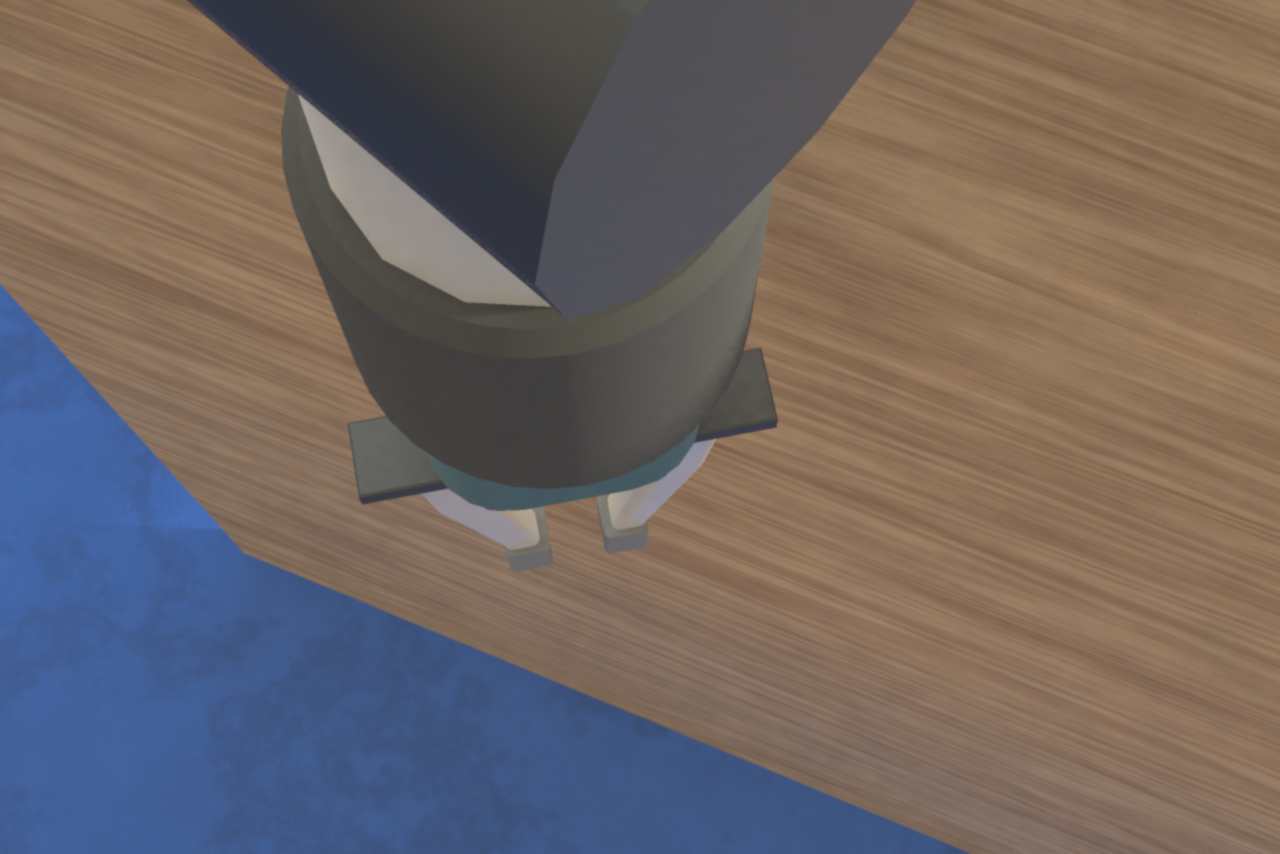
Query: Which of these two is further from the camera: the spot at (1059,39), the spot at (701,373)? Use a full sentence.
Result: Of the spot at (1059,39) and the spot at (701,373), the more remote from the camera is the spot at (1059,39).
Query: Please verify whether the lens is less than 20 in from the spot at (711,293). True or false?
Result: true
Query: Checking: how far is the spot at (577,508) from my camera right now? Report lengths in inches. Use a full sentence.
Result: In this image, the depth of the spot at (577,508) is roughly 33.9 in.
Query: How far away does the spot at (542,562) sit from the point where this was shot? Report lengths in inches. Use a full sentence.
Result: The spot at (542,562) is at a depth of 17.8 in.
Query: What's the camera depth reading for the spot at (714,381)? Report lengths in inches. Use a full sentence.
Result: The distance between the lens and the spot at (714,381) is 11.4 in.
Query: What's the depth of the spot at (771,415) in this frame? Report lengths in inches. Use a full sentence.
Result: Seen from the camera, the spot at (771,415) lies at a depth of 14.7 in.
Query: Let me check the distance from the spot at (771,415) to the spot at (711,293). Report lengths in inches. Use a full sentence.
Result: The spot at (771,415) and the spot at (711,293) are 5.0 in apart.
